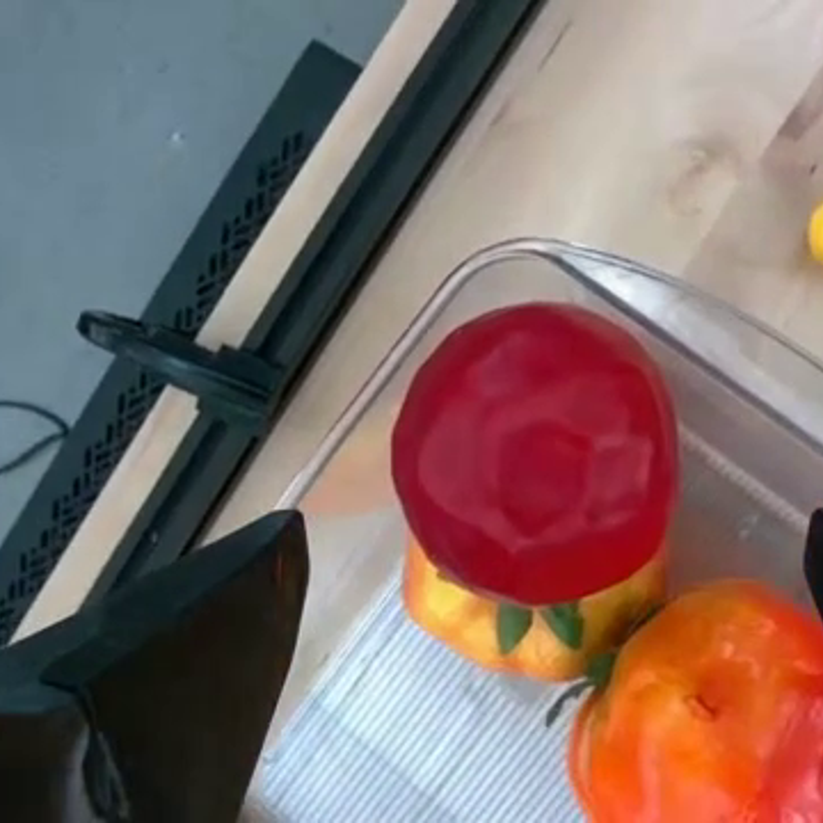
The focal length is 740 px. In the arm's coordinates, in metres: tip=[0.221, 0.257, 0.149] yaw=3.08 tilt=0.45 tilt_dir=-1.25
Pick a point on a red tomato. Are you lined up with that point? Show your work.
Red tomato: pixel (533, 451)
Going straight down, the gripper lands at: (577, 528)
Gap right in the picture ≈ -0.009 m
Gap up in the picture ≈ 0.015 m
Picture right, in the arm's axes = (cos(yaw), sin(yaw)) = (cos(3.08), sin(3.08)) = (-0.998, 0.062)
Picture up, in the arm's axes = (-sin(yaw), cos(yaw)) = (-0.062, -0.998)
Move = gap right * picture right + gap up * picture up = -0.009 * (-0.998, 0.062) + 0.015 * (-0.062, -0.998) = (0.008, -0.016) m
Goal = tip + move = (0.221, 0.257) + (0.008, -0.016) = (0.229, 0.241) m
Distance to move = sqrt(0.008^2 + (-0.016)^2) = 0.018 m
Lined up (within 0.02 m)? 0.018 < 0.02, so yes
